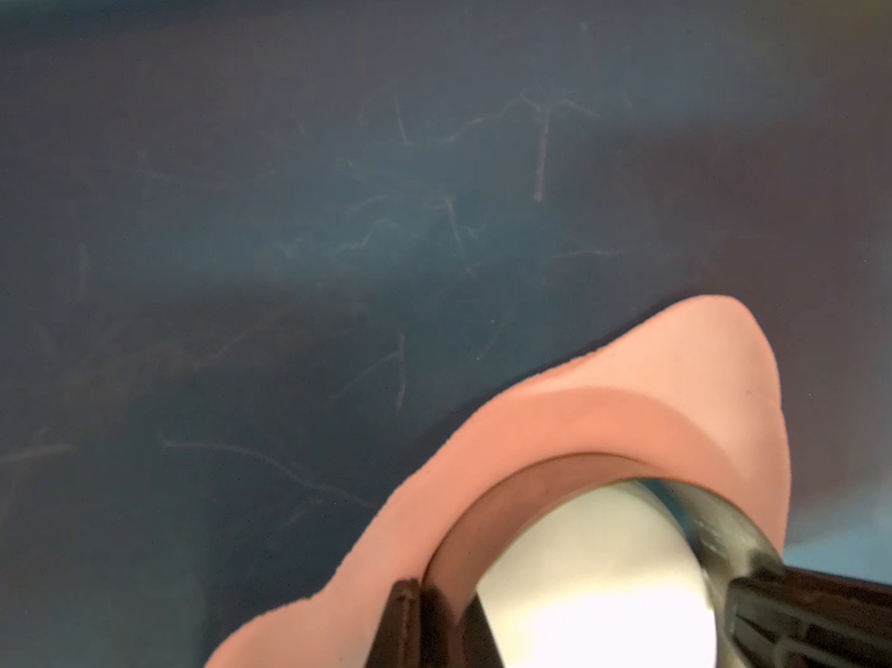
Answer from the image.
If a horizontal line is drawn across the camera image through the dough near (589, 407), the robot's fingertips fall below it.
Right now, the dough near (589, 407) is 0.054 meters from the gripper tips.
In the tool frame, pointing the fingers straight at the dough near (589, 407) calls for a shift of 0.037 meters right and 0.031 meters up.
